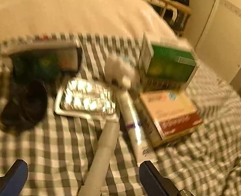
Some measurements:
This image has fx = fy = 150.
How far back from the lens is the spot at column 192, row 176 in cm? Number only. 17.9
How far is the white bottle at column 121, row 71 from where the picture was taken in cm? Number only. 23.6
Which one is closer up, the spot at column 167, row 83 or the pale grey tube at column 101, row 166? pale grey tube at column 101, row 166
